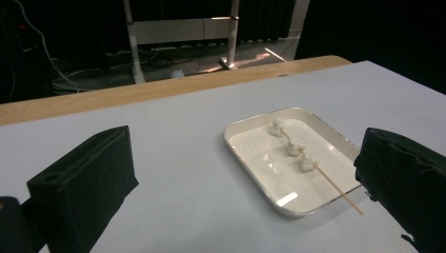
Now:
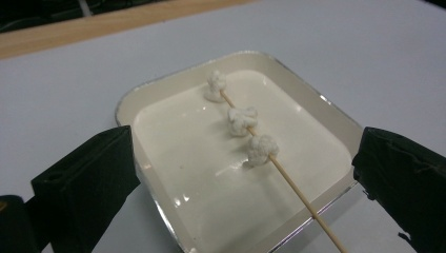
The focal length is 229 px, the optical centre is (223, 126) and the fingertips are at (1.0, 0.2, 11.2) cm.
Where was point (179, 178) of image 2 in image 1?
[261, 174]
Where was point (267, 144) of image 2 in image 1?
[314, 158]
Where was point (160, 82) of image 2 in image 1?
[245, 121]
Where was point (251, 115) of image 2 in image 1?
[303, 142]
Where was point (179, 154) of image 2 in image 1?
[259, 162]
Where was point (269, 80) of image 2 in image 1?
[309, 126]
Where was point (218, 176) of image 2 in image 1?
[284, 175]
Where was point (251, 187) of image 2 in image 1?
[304, 182]
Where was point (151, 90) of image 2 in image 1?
[240, 124]
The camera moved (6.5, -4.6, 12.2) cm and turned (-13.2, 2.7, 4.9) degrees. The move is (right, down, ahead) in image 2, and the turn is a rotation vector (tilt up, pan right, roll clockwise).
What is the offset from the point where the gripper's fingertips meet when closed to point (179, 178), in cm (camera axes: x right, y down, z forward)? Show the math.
Same point in image 1: (261, 174)
Lens distortion: small
Corrected for the turn = (261, 174) rotated by (13.2, -2.7, -4.9) degrees = (251, 118)
Shift in x = 251 - 179 = 72 px
Pixels from centre = 251 - 223 = 28 px
Depth = (focal length × move right - pixels from centre × move ahead) / shift = (229 × 6.5 - 28 × 12.2) / 72 = (1488.5 - 341.6) / 72 = 1146.9 / 72 = 15.9 cm
Right of the camera = (x - centre x) × depth / focal length = (179 - 223) × 15.9 / 229 = -3.1 cm
Down from the camera = (y - centre y) × depth / focal length = (178 - 126) × 15.9 / 229 = 3.6 cm
Offset = (right, down, depth) - fingertips = (-3.1, 3.6, 15.9) - (1.0, 0.2, 11.2) = (-4.1, 3.4, 4.7) cm
If I closed now, would that point be between the fingertips? no
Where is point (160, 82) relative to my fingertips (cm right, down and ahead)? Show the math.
Same point in image 1: (245, 121)
Lens distortion: small
Corrected for the turn = (245, 121) rotated by (13.2, -2.7, -4.9) degrees = (232, 66)
Shift in x = 232 - 160 = 72 px
Pixels from centre = 232 - 223 = 9 px
Depth = (focal length × move right - pixels from centre × move ahead) / shift = (229 × 6.5 - 9 × 12.2) / 72 = (1488.5 - 109.8) / 72 = 1378.7 / 72 = 19.1 cm
Right of the camera = (x - centre x) × depth / focal length = (160 - 223) × 19.1 / 229 = -5.3 cm
Down from the camera = (y - centre y) × depth / focal length = (82 - 126) × 19.1 / 229 = -3.7 cm
Offset = (right, down, depth) - fingertips = (-5.3, -3.7, 19.1) - (1.0, 0.2, 11.2) = (-6.3, -3.9, 7.9) cm
If I closed now, would that point be between the fingertips? no
